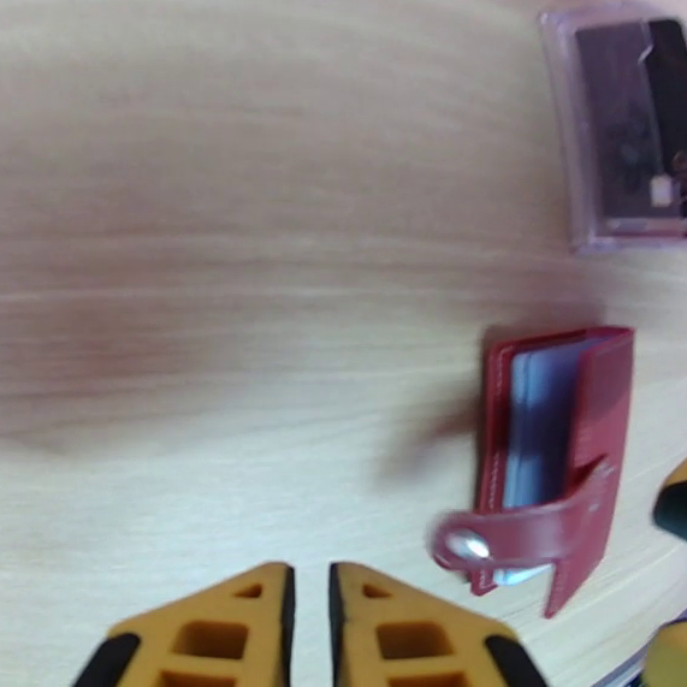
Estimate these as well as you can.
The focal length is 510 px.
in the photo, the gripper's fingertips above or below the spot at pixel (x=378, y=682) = above
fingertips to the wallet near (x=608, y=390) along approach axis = 3 inches
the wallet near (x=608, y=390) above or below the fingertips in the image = above
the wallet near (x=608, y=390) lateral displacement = right: 4 inches
